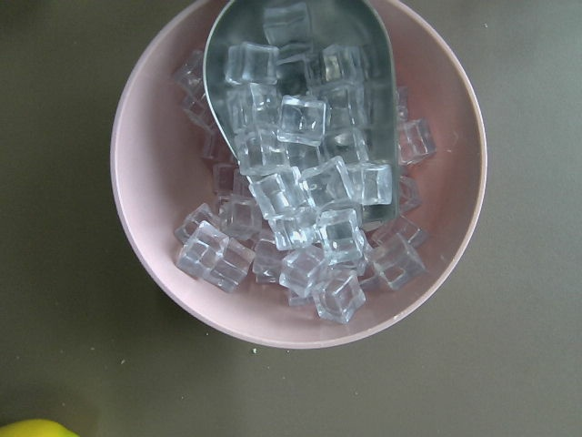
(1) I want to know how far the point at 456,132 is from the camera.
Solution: Depth: 24.8 cm.
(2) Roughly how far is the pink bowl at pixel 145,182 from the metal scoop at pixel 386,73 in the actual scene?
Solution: Roughly 14.8 cm in a straight line.
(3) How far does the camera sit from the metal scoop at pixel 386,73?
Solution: Looks like 22.5 cm.
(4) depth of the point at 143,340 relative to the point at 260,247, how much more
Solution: Just about 5.4 cm.
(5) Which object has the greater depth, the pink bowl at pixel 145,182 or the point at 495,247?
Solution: I think the point at 495,247.
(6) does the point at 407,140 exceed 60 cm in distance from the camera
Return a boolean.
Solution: False
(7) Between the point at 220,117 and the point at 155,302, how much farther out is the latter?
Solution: About 8.2 cm further away.
